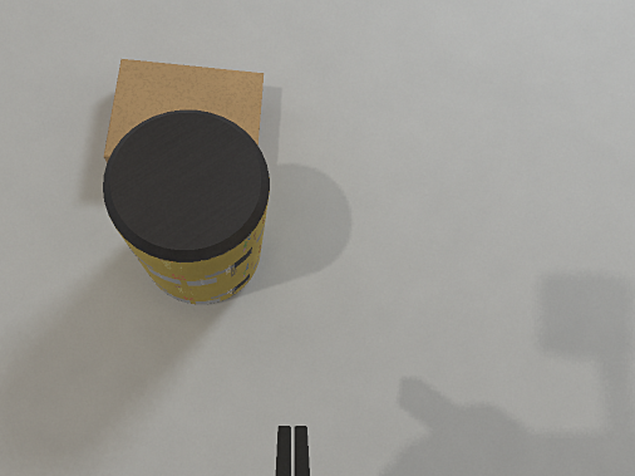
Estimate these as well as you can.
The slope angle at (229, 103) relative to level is 0°.
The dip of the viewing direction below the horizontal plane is 70°.
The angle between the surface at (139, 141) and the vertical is 90°.
